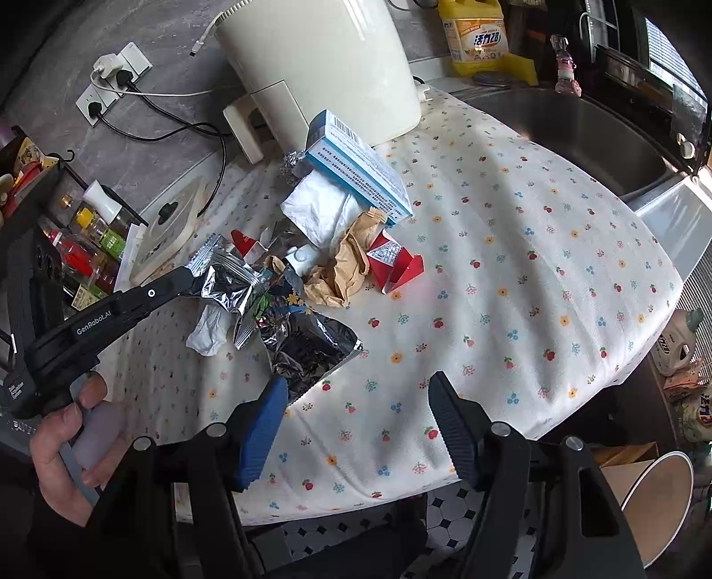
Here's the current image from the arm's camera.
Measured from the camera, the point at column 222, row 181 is 42 cm away.
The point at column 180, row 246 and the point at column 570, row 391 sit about 48 cm from each other.
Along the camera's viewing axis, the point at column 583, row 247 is 16 cm out.
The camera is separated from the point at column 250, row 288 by 20 cm.
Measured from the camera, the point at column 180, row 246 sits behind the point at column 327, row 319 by 17 cm.
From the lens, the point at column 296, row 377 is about 18 cm away.
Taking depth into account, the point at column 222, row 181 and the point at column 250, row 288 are 34 cm apart.
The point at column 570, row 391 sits 13 cm from the camera.
